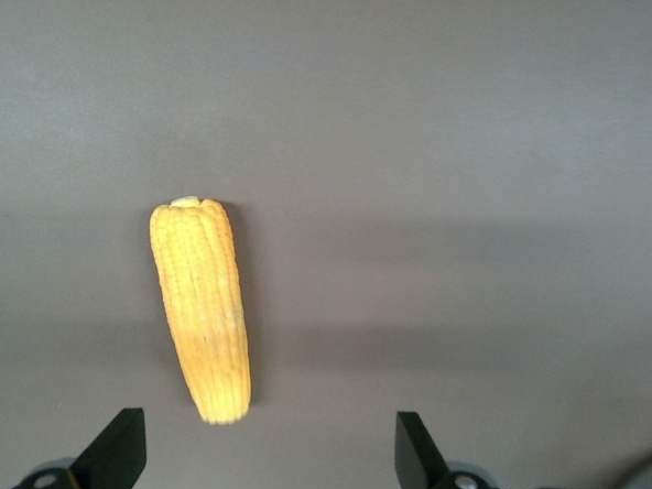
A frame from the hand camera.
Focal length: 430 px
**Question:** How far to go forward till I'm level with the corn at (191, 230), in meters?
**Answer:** 0.098

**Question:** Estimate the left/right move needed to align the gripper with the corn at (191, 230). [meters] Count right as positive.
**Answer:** -0.054

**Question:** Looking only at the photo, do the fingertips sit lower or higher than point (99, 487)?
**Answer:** higher

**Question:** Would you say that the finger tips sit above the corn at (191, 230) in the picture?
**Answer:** no

